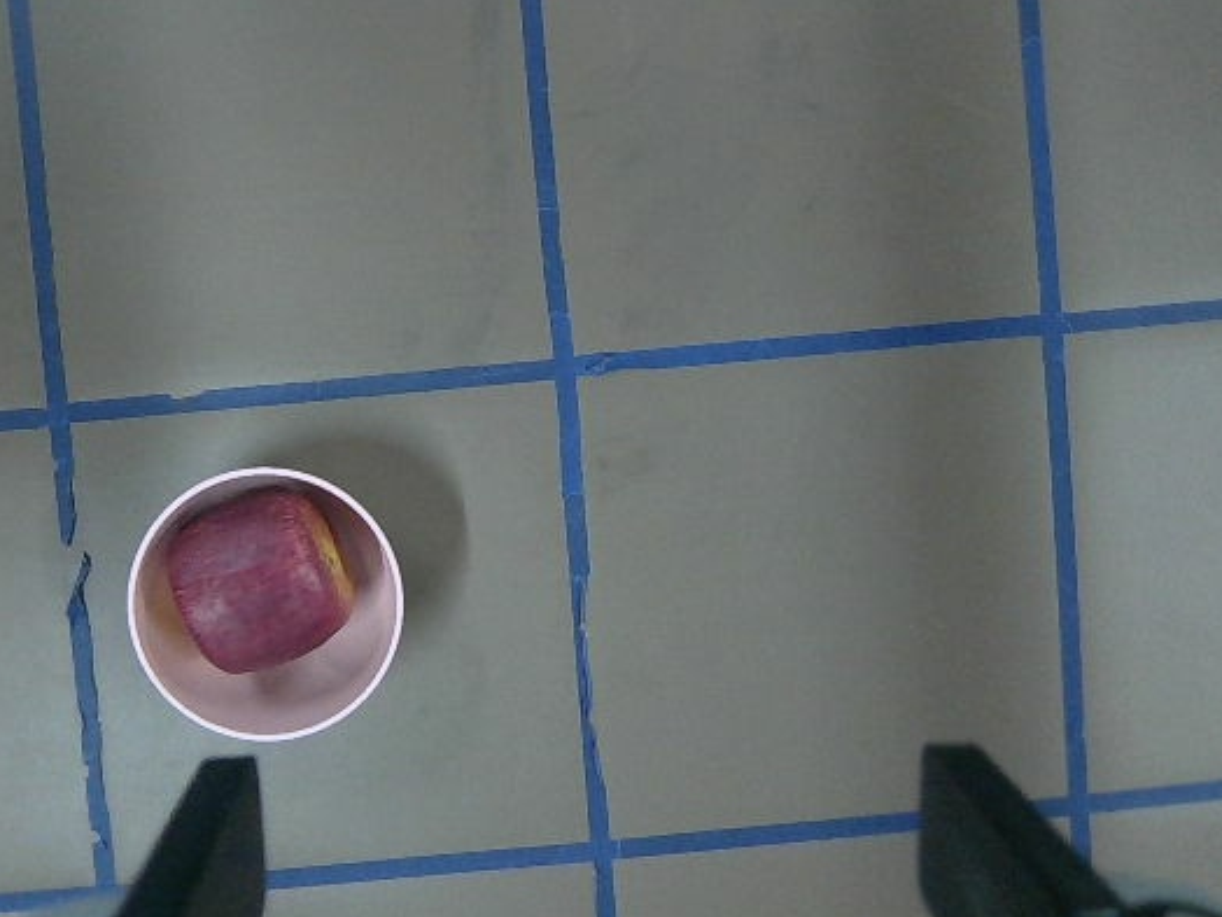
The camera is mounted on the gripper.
Which side should I shove the apple from, right or left, so it slides out of the frame across the closer side edge?
Answer:
right
To drag the apple away from the centre of the photo, which way should it be pulled, left or right?
Answer:
left
